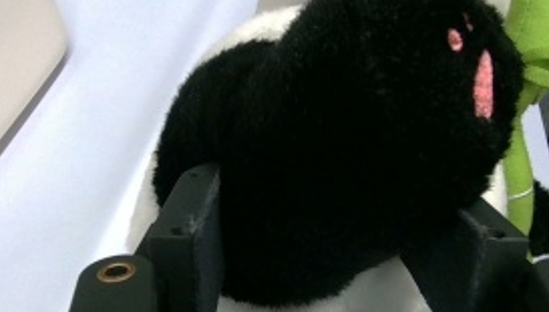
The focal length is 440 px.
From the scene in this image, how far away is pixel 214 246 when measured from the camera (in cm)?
8.6

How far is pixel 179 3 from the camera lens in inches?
13.72

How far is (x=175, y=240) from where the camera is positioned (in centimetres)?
7.0

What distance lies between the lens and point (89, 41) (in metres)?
0.322

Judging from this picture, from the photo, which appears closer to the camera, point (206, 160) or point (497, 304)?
point (497, 304)

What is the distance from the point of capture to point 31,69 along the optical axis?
27.2cm

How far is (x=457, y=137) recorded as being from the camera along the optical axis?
0.229 feet

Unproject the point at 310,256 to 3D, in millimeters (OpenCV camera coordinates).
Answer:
(7, 20, 88)

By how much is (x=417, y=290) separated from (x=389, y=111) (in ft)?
0.171

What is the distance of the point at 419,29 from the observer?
6.8cm

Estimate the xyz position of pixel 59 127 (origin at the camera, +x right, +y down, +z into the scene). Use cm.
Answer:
(-13.4, -1.7, 27.3)

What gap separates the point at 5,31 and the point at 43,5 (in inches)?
1.46

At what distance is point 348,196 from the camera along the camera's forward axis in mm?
78

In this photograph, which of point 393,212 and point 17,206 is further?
point 17,206

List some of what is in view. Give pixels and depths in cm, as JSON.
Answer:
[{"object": "limb", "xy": [354, 127], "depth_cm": 7.1}]

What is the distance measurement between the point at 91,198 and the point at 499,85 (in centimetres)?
22.3

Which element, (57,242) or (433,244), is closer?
(433,244)

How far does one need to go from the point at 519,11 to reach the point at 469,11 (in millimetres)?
82
